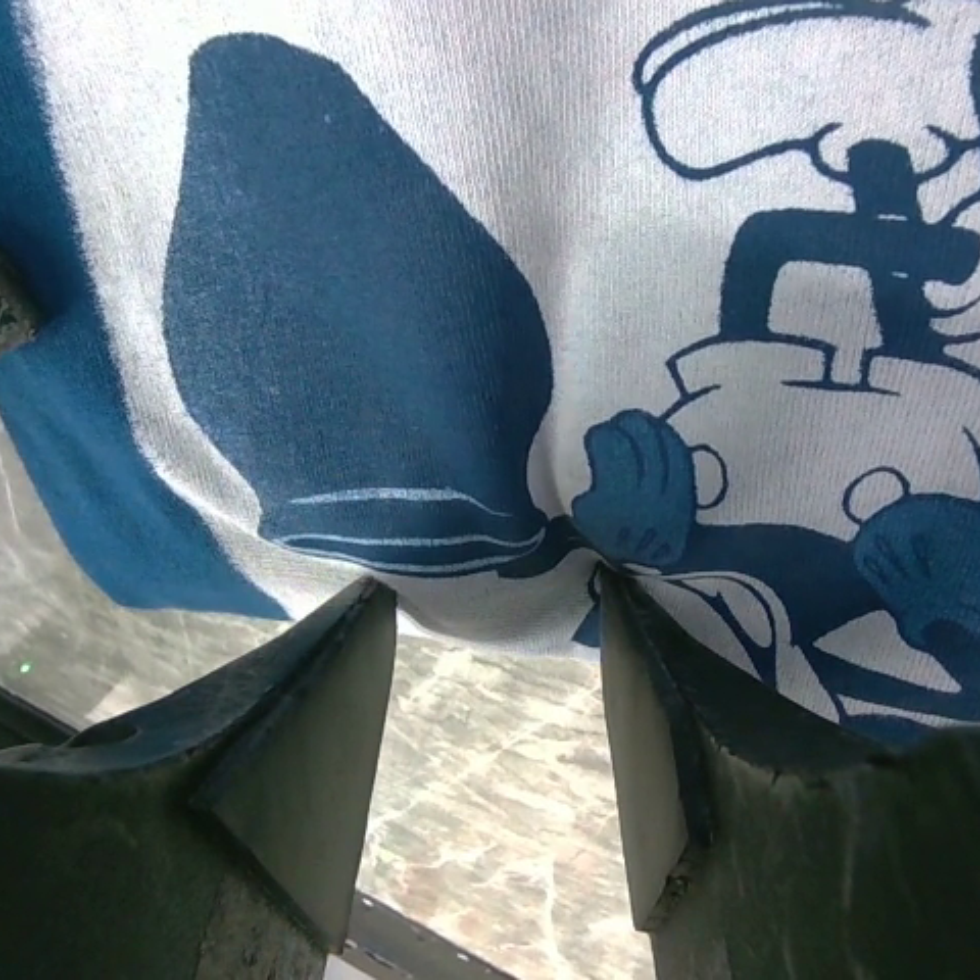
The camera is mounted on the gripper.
Question: How far is the cloth at column 750, row 305 from where the fingertips are?
[A] 7.7 cm
[B] 4.1 cm
[C] 14.8 cm
[D] 2.1 cm
Answer: [A] 7.7 cm

